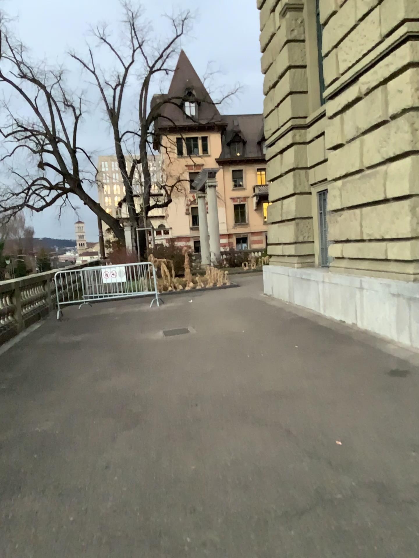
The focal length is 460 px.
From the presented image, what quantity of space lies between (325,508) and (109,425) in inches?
79.0

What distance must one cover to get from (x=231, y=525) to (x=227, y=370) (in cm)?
265

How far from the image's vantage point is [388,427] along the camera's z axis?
10.8ft

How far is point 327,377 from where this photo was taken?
4477 millimetres

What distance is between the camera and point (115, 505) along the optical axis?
2637 millimetres

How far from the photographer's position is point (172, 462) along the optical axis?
10.1 ft

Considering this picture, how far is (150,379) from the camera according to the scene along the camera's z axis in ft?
16.1

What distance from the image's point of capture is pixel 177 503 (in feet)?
8.48

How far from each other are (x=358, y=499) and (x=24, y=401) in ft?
11.1

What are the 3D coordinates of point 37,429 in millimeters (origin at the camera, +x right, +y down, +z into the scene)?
(-1433, 1310, 3861)

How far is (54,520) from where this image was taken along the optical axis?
101 inches

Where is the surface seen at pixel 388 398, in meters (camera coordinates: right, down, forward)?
(1.48, 1.04, 3.80)

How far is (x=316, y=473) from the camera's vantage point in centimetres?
275

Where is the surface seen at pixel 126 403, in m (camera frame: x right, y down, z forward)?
(-0.76, 1.21, 4.27)

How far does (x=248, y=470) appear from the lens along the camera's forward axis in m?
2.85
